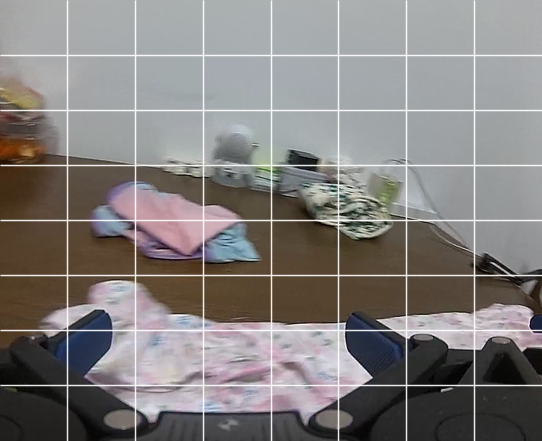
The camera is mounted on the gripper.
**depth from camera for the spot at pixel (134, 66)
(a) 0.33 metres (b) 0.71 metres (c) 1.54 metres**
b

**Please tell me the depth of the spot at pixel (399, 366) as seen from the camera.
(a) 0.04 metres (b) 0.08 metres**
b

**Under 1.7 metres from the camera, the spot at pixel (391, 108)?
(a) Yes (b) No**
a

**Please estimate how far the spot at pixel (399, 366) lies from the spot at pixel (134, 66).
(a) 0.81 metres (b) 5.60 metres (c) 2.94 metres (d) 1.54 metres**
a

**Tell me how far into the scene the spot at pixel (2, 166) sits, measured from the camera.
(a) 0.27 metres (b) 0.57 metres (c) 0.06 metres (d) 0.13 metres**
b

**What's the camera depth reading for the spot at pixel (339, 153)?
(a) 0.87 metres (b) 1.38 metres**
a

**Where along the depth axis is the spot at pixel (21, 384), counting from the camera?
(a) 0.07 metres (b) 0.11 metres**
a

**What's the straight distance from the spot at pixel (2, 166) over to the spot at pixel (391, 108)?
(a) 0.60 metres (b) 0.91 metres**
b

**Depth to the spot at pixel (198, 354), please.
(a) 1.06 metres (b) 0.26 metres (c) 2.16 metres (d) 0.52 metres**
b

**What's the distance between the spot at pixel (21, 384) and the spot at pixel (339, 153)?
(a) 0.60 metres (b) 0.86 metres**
b

